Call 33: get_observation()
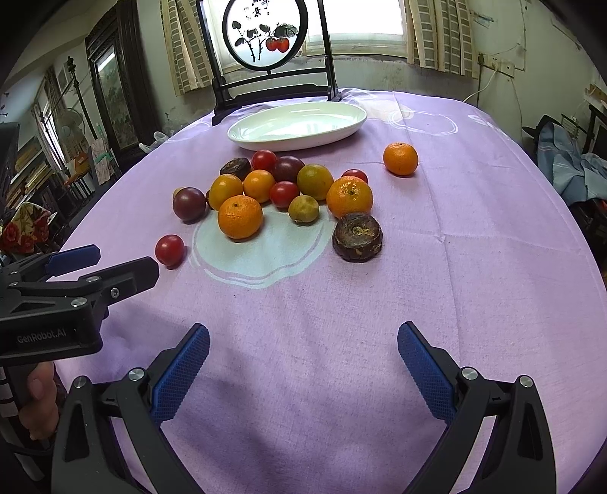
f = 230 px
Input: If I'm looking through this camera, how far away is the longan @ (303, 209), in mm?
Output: 211mm
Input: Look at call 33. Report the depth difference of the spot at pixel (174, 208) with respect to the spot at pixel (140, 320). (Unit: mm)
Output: 70mm
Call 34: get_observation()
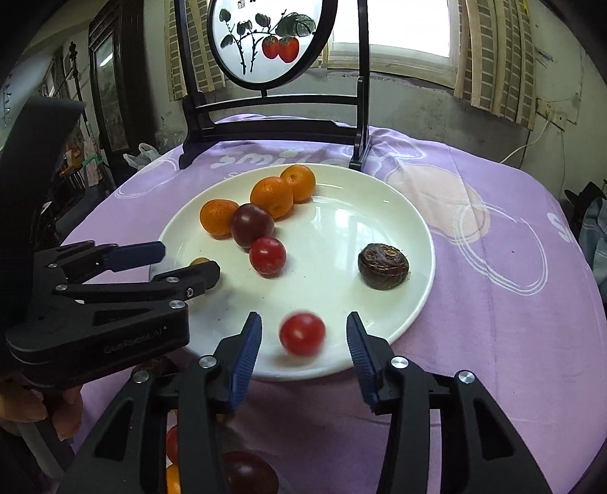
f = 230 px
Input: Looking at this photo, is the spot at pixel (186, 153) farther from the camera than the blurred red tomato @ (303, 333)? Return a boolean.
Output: true
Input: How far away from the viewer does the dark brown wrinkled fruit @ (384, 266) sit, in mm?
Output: 168mm
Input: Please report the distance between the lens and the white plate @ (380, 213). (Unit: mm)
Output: 235mm
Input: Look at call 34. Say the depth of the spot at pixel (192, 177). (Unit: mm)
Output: 348mm
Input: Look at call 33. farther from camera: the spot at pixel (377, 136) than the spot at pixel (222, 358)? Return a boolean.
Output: true
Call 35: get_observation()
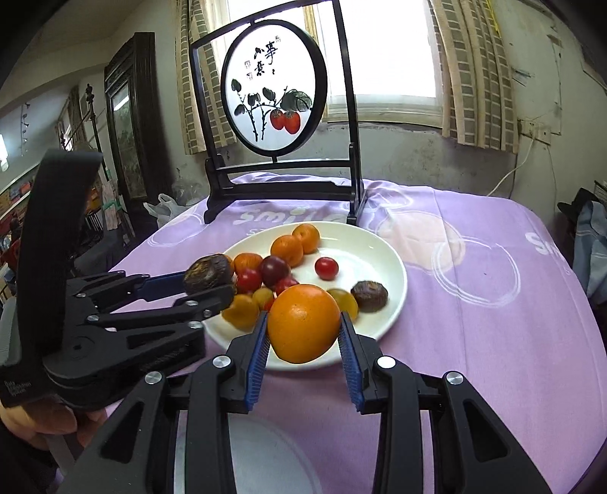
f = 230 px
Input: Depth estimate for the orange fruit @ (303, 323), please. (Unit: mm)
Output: 101mm
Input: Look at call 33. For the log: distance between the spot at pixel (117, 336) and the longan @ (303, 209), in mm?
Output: 223mm
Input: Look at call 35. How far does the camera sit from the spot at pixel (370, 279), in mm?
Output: 261mm
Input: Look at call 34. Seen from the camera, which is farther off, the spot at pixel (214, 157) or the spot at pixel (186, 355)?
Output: the spot at pixel (214, 157)
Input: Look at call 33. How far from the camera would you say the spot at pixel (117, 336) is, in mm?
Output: 163mm
